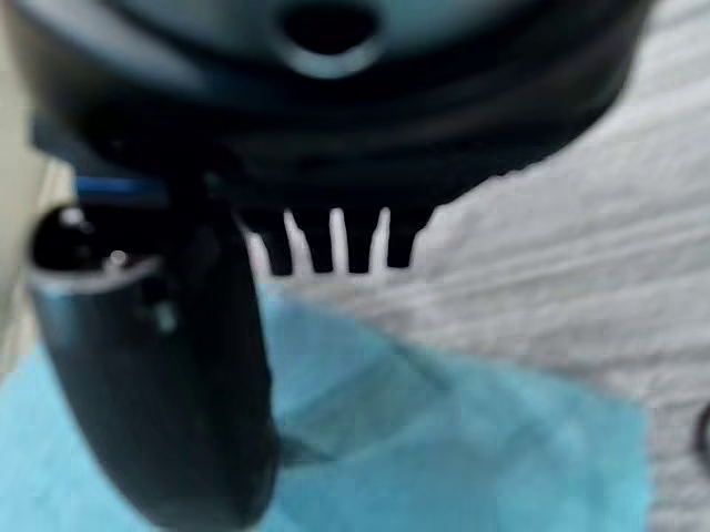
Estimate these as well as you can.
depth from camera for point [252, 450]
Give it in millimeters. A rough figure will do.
90
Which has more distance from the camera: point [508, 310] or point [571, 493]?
point [508, 310]
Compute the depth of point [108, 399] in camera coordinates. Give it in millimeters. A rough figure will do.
61
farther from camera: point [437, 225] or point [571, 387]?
point [437, 225]
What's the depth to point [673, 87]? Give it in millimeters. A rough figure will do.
242
